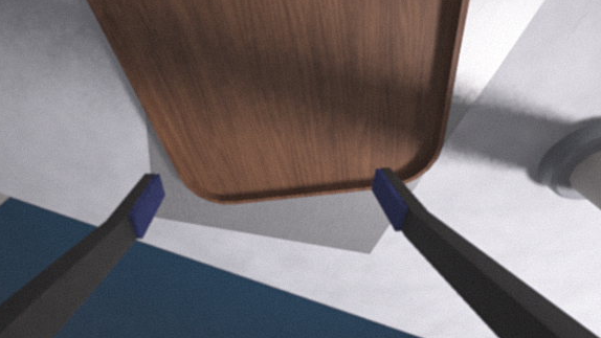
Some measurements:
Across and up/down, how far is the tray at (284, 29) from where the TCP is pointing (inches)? Right 0.6 in and up 2.0 in
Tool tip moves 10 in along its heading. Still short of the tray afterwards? No
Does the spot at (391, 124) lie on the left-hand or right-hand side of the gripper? Right
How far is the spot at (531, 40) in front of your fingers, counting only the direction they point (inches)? 5.2 in
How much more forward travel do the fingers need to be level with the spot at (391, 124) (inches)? 5.7 in
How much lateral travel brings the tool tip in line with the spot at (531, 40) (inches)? Right 8.6 in
